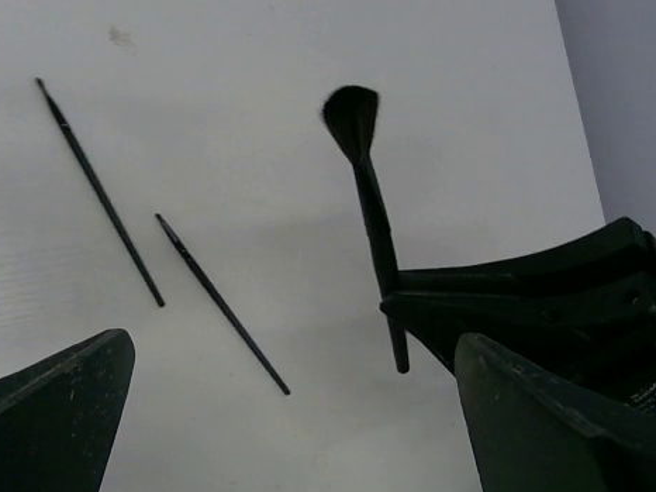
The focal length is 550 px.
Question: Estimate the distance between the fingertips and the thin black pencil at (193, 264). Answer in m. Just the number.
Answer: 0.244

